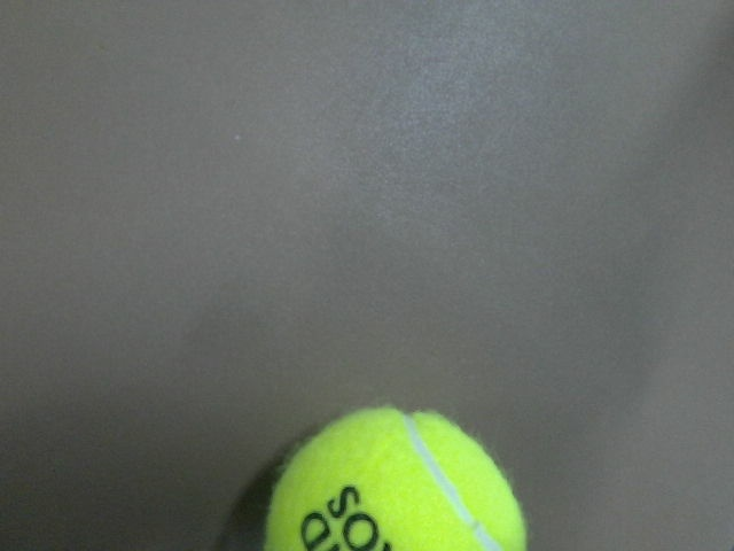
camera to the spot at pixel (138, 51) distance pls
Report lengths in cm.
16.6 cm
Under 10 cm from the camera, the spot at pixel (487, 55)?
no
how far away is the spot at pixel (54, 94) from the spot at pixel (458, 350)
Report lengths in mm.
152 mm
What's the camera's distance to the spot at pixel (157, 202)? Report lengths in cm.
16.7 cm
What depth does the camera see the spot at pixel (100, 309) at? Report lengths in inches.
6.5 in
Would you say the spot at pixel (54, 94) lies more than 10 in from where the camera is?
no
